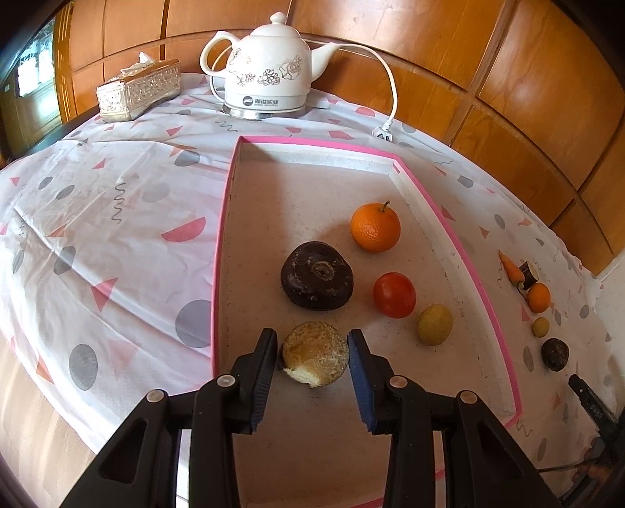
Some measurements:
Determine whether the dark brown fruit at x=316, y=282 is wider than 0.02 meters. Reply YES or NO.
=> YES
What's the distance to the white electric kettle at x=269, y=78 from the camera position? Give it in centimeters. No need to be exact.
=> I'd say 27 centimeters.
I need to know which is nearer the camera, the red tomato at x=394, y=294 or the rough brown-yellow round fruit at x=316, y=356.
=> The rough brown-yellow round fruit.
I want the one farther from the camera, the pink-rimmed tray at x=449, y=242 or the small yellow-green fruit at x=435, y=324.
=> I'd go with the pink-rimmed tray.
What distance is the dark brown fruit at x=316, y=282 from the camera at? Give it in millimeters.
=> Maybe 136 millimeters.
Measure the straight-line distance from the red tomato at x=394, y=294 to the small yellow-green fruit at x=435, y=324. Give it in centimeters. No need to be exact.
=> approx 4 centimeters
